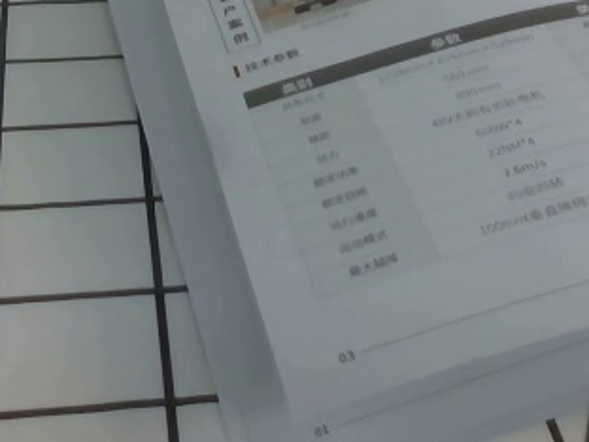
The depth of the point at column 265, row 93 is 346 millimeters.
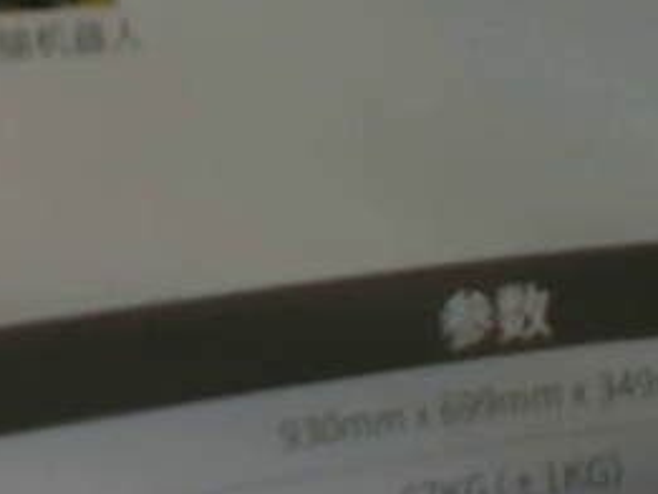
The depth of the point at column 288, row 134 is 116 millimeters.
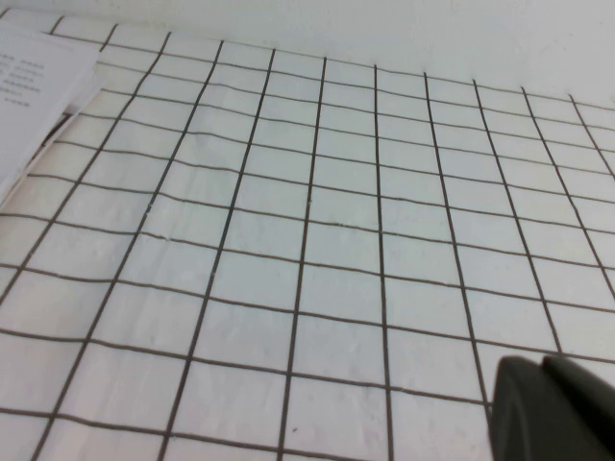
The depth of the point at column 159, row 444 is 248 millimeters.
